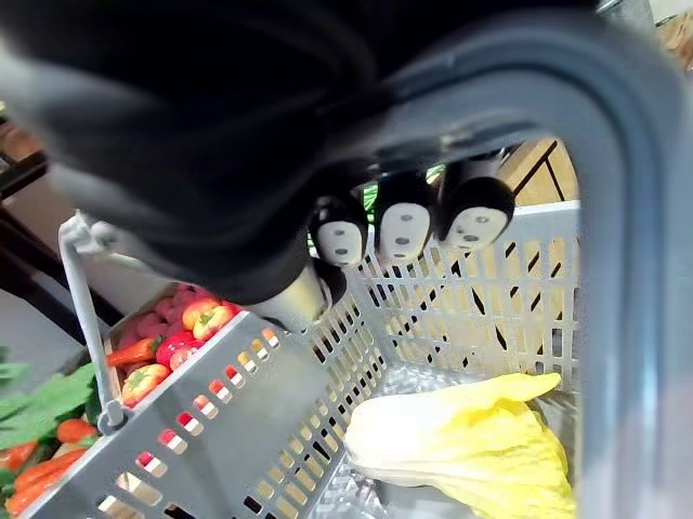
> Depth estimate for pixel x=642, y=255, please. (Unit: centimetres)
4.5 cm
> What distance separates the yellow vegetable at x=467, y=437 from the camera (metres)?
0.239 m
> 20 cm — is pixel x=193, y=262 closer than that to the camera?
Yes
